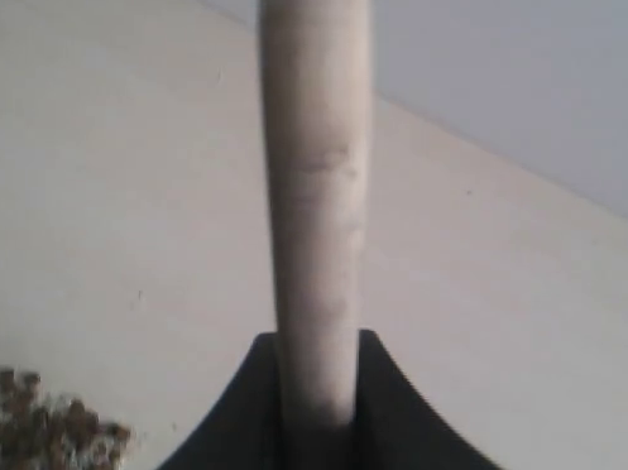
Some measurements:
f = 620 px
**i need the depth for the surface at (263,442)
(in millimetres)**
81

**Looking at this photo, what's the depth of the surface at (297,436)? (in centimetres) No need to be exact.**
9

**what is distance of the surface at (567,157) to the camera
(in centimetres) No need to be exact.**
54

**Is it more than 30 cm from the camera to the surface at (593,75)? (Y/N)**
Y

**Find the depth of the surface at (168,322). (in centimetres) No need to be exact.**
38

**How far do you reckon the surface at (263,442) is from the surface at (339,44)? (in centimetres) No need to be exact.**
5

